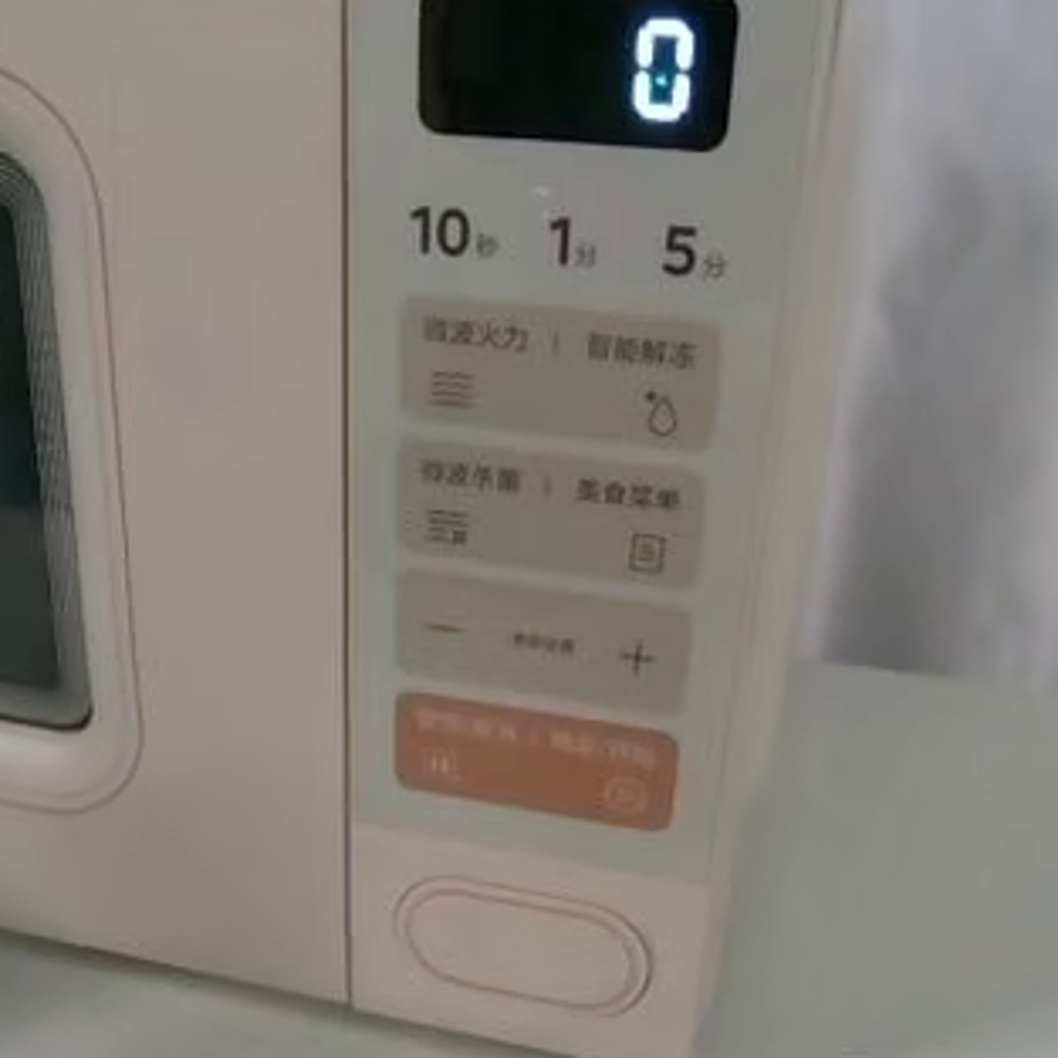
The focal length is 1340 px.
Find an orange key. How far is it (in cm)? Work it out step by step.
Position in the image: (539, 762)
Edge pixels: (397, 739), (673, 785)
Size in the image = √((673 − 397)² + (785 − 739)²) = 280 px
Physical size ≈ 5.8 cm
Depth = focal length × physical size ÷ size in the image = 1340 × 5.8 ÷ 280 = 27.8 cm
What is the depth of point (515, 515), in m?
0.250
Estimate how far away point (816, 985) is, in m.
0.350
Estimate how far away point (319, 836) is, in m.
0.294
